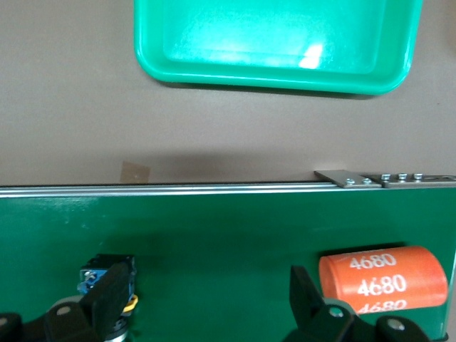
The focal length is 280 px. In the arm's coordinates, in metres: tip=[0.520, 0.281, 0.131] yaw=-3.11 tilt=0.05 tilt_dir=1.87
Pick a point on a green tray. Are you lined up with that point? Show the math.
Green tray: pixel (328, 45)
Going straight down, the gripper lands at: (214, 231)
Offset right in the picture ≈ 0.113 m
Offset up in the picture ≈ 0.163 m
Picture right, in the arm's axes = (cos(yaw), sin(yaw)) = (cos(-3.11), sin(-3.11)) = (-1.000, -0.032)
Picture up, in the arm's axes = (-sin(yaw), cos(yaw)) = (0.032, -1.000)
Move = offset right × picture right + offset up × picture up = 0.113 × (-1.000, -0.032) + 0.163 × (0.032, -1.000) = (-0.108, -0.167) m
Goal = tip + move = (0.520, 0.281) + (-0.108, -0.167) = (0.412, 0.114) m
Distance to move = √((-0.108)² + (-0.167)²) = 0.199 m
Lined up (within 0.02 m)? 0.199 ≥ 0.02, so no
